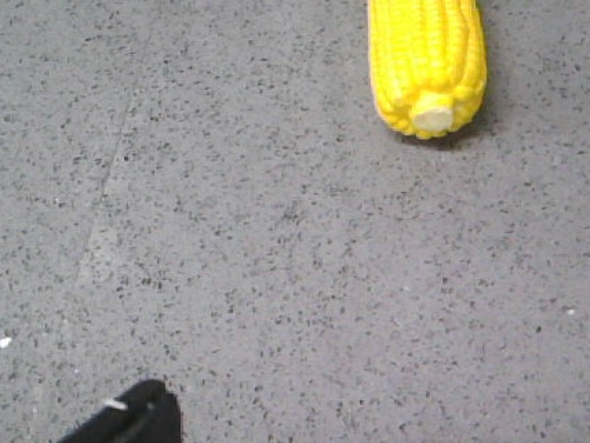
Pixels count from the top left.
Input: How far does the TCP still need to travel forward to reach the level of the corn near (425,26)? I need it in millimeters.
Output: 202 millimeters
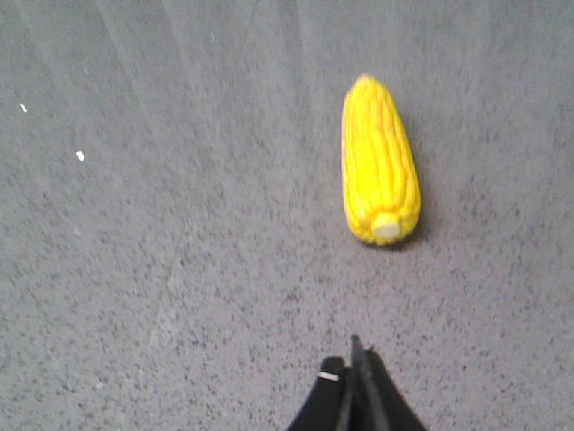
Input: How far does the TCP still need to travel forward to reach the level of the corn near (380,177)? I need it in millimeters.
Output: 242 millimeters
